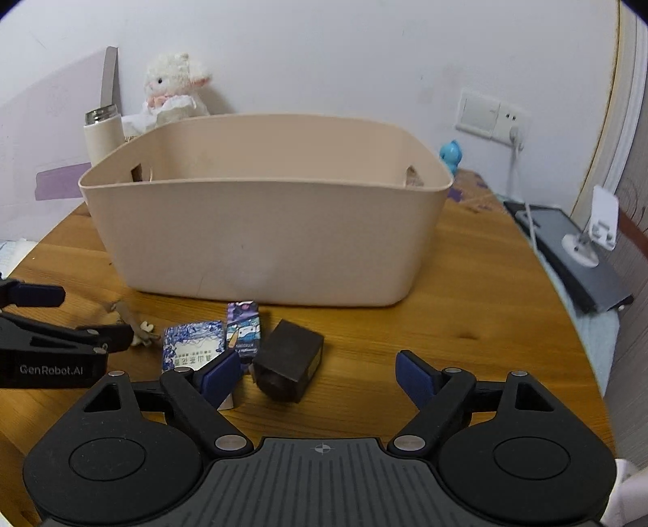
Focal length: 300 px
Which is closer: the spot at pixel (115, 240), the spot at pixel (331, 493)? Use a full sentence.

Of the spot at pixel (331, 493) and the spot at pixel (115, 240), the one nearer the lens is the spot at pixel (331, 493).

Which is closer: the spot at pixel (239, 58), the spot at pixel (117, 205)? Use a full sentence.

Of the spot at pixel (117, 205) and the spot at pixel (239, 58), the one nearer the lens is the spot at pixel (117, 205).

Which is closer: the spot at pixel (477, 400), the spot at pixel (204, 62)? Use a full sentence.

Of the spot at pixel (204, 62) and the spot at pixel (477, 400), the one nearer the lens is the spot at pixel (477, 400).

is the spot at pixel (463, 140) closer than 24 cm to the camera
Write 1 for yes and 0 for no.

0

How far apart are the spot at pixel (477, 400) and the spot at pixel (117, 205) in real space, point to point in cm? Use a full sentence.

In the real scene, the spot at pixel (477, 400) and the spot at pixel (117, 205) are separated by 22.9 cm, point to point.

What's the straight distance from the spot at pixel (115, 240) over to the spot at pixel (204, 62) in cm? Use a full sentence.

Taking depth into account, the spot at pixel (115, 240) and the spot at pixel (204, 62) are 51.9 cm apart.

